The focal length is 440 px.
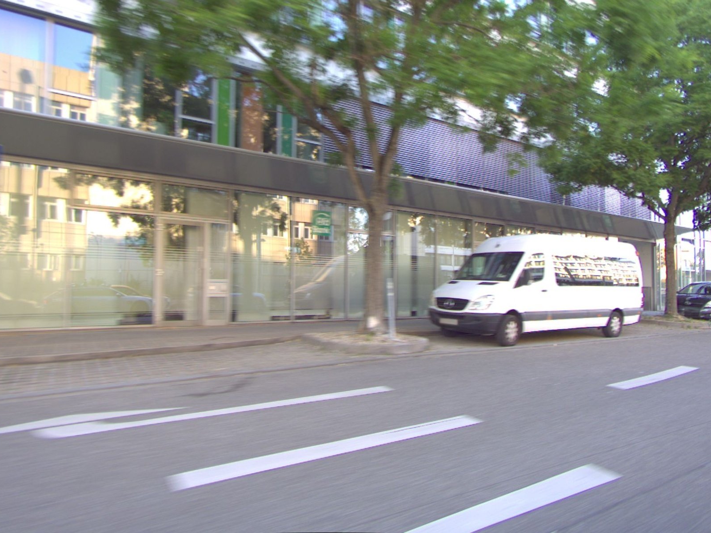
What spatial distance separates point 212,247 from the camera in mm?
11532

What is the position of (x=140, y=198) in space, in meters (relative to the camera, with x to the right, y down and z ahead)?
(-6.07, -1.84, 12.05)

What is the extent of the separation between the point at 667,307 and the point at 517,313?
9685 mm

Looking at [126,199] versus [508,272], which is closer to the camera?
[508,272]

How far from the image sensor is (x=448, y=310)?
33.0ft

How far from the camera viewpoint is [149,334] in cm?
893

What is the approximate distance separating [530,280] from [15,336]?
1101 centimetres

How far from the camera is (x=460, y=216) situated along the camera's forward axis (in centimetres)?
1670

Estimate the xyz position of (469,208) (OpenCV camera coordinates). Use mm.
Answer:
(4059, -2000, 15849)

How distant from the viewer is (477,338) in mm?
10625

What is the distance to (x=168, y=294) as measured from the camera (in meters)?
10.6

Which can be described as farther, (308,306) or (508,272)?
(308,306)

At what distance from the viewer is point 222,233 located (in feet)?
38.2

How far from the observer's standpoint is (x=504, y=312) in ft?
32.6

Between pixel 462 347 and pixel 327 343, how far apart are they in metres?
2.82

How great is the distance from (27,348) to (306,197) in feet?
26.4

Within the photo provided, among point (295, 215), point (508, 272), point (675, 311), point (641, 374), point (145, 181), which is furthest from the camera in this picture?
point (675, 311)

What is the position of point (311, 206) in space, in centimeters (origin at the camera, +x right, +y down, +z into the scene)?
(-142, -181, 1380)

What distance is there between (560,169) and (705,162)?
21.3ft

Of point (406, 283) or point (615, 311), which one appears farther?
point (406, 283)

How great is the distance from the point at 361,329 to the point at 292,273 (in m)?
4.16

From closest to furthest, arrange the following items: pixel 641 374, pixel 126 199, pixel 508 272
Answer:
pixel 641 374 < pixel 508 272 < pixel 126 199

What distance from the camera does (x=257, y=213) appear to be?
40.2 feet
